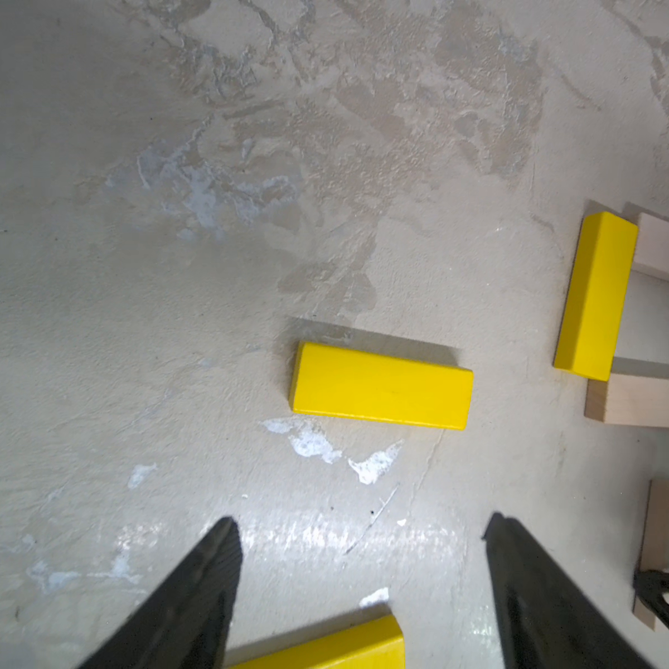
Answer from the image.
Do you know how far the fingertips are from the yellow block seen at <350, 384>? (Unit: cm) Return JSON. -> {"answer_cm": 8.5}
